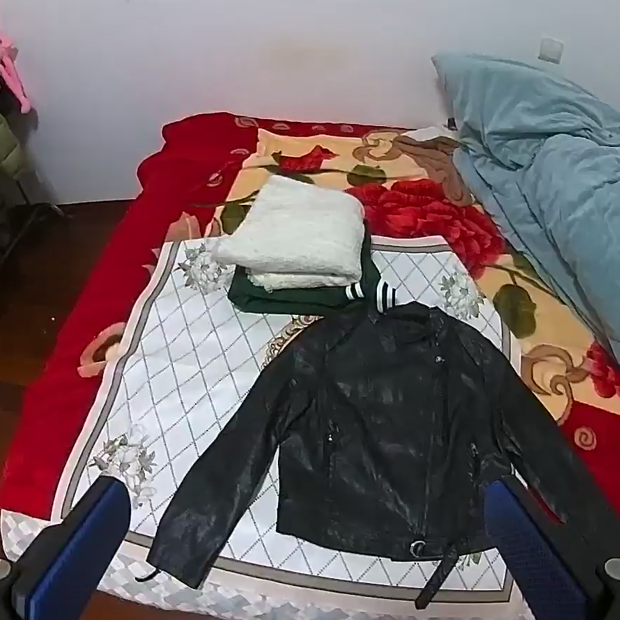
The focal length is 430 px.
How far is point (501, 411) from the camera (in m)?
0.898
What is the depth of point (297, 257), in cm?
98.4
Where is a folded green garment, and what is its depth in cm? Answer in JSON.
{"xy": [283, 297], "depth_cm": 108.2}
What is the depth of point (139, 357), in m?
1.043
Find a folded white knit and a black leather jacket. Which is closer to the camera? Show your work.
Folded white knit: pixel (293, 239), depth ≈ 99.8 cm
Black leather jacket: pixel (373, 431), depth ≈ 89.9 cm
Comparison: 89.9 < 99.8
Closer to the camera: black leather jacket
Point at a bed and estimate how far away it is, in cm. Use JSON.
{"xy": [60, 382], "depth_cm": 100.3}
